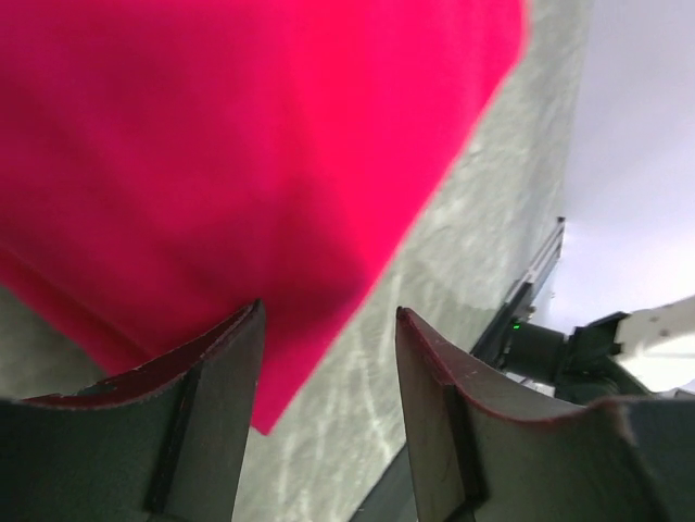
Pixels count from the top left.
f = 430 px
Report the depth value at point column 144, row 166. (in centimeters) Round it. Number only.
11
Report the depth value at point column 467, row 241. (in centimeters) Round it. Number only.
35
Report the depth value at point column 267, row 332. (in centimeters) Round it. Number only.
15
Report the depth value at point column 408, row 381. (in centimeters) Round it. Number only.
12
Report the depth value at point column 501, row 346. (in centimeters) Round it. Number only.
48
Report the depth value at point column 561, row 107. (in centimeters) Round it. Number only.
52
